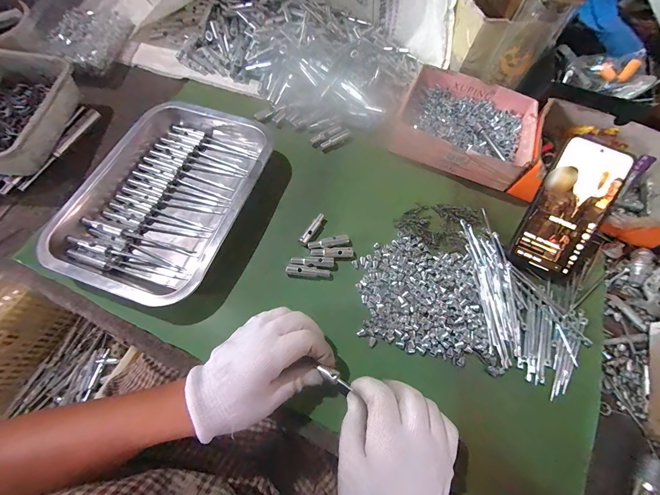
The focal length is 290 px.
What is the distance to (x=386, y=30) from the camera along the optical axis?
519 mm

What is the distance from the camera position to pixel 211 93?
45.1cm

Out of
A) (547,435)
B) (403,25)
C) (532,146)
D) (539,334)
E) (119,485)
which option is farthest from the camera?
(403,25)

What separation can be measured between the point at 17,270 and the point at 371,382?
42.4cm

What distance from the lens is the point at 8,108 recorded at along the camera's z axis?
1.324 feet

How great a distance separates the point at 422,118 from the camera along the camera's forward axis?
41.8cm

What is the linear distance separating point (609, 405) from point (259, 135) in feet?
1.663

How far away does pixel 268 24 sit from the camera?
1.557ft

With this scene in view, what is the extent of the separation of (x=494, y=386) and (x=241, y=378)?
0.848ft

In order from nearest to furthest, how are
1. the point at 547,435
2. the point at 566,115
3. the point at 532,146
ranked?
the point at 547,435 < the point at 532,146 < the point at 566,115

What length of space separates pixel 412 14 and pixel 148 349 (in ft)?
2.090

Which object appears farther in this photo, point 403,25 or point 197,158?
point 403,25

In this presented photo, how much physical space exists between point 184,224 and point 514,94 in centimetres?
49.4

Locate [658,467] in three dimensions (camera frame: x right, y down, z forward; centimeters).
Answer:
(30.6, 20.5, 27.1)

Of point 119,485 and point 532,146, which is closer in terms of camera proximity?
point 119,485

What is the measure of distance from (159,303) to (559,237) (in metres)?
0.448

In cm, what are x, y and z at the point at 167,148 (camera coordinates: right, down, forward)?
(-22.0, -13.4, 39.5)

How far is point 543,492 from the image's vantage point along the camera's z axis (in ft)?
0.888

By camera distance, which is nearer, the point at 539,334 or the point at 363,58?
the point at 539,334

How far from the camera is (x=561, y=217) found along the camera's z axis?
13.47 inches

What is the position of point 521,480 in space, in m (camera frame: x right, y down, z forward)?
(0.182, 0.222, 0.277)

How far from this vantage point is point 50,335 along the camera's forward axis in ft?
2.567

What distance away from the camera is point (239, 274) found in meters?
0.334
